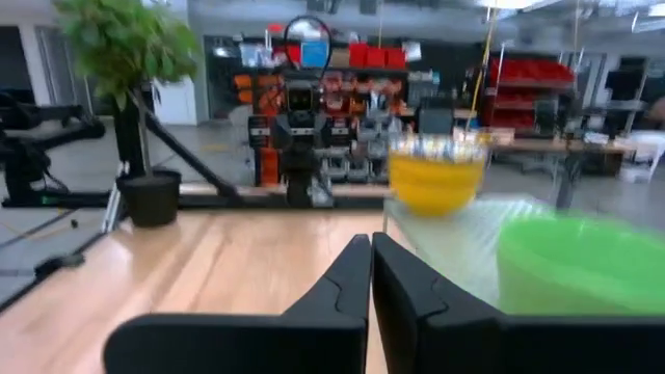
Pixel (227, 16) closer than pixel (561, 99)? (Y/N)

N

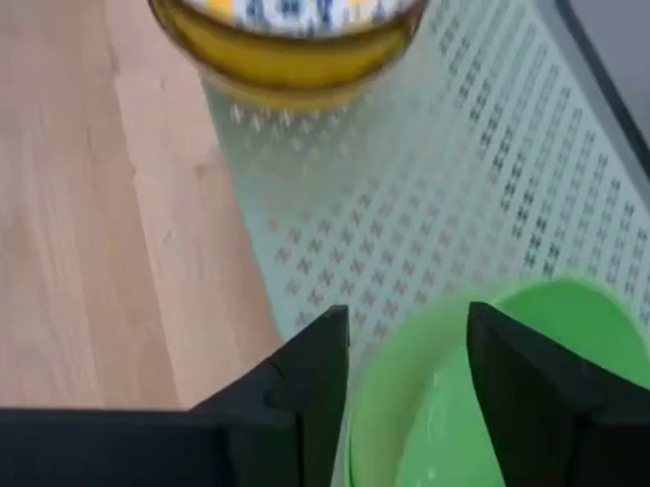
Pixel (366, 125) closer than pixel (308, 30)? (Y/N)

N

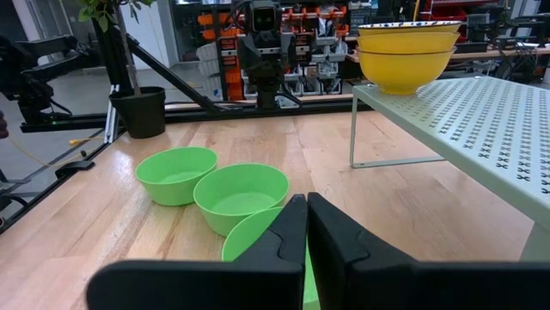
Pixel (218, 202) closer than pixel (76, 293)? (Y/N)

N

